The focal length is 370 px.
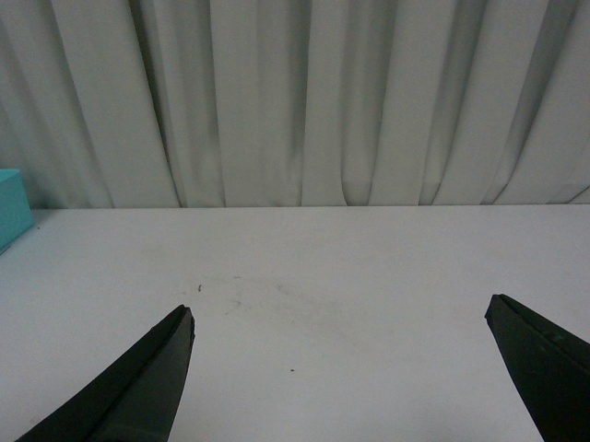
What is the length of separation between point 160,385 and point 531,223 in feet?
2.414

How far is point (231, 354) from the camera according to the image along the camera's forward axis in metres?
0.404

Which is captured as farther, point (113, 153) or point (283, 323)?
point (113, 153)

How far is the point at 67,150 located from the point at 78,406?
0.652m

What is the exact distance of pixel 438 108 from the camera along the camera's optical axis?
1.887 ft

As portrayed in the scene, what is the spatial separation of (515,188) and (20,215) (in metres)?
0.844

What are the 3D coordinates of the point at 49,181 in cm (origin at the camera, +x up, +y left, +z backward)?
(7.6, 43.0, -63.5)

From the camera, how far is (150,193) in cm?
64.9

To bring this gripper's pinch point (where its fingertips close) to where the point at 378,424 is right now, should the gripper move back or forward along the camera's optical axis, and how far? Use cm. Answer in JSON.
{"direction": "forward", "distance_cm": 23.4}

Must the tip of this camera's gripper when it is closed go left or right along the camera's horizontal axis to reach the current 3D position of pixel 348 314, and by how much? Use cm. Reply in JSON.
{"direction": "right", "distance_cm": 5.9}

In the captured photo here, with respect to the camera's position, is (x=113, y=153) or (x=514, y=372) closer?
(x=514, y=372)

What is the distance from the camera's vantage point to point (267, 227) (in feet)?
2.125

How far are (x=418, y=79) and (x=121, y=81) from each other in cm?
43.9

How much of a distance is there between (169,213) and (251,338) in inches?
14.47

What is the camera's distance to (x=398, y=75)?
0.539 meters

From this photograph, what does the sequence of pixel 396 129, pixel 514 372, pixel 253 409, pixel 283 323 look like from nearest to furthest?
1. pixel 514 372
2. pixel 253 409
3. pixel 283 323
4. pixel 396 129

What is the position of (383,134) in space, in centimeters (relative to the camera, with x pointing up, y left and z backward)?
(14.6, -14.3, -59.0)

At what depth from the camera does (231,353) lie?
1.335 feet

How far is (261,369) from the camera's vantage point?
1.270 feet

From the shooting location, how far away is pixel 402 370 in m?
0.383

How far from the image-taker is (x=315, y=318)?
450 millimetres

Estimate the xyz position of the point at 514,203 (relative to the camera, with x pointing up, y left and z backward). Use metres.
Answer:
(0.041, -0.405, -0.672)

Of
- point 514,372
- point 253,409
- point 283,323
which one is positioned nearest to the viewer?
point 514,372

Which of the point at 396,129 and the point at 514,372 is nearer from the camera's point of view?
the point at 514,372

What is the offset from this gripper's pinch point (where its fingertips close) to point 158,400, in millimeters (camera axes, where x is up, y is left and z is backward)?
(-16, 38, 20)

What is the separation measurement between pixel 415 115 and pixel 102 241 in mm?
549

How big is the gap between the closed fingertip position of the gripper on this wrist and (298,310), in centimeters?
37.1
